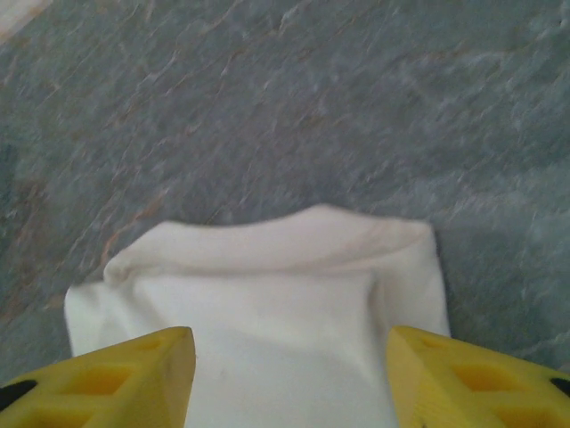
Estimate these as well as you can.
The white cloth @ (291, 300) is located 2.7 inches from the end effector's fingertips.
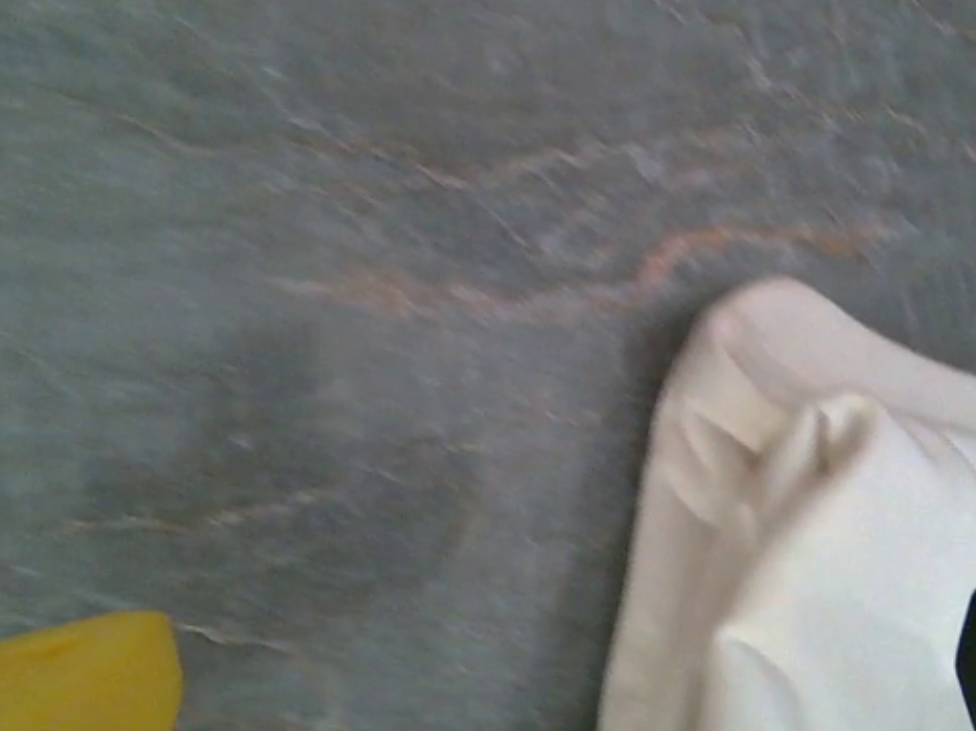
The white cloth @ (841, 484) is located 4.3 inches from the end effector's fingertips.
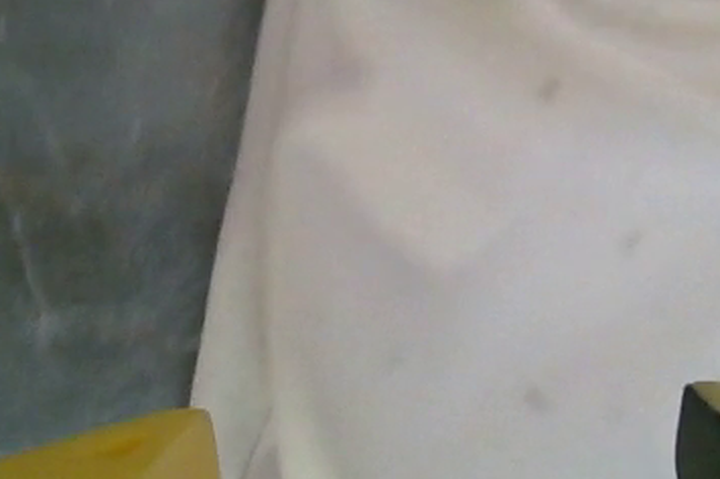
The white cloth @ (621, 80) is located 3.8 inches from the end effector's fingertips.
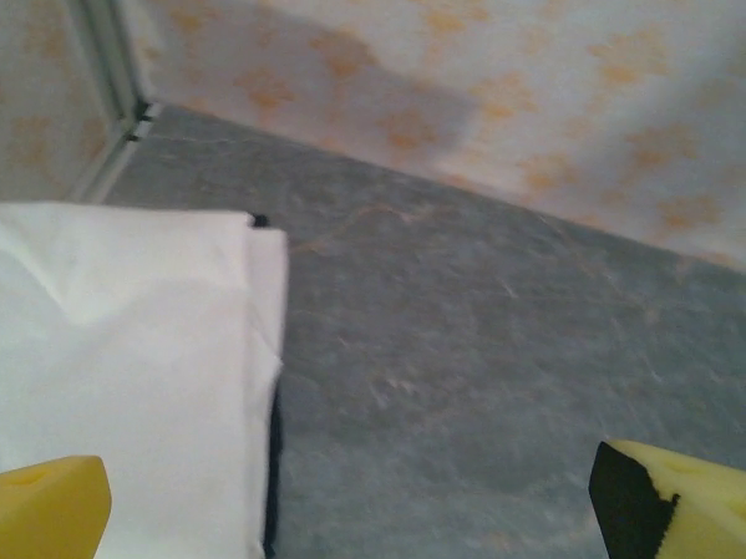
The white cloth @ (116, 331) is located 8.0 inches from the end effector's fingertips.
